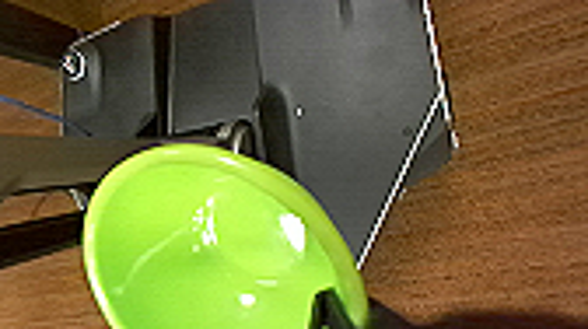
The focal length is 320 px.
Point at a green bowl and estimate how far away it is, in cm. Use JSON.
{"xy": [211, 236], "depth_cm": 16.9}
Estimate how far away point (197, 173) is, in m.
0.156
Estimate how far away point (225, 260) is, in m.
0.172
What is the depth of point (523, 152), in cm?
58.9
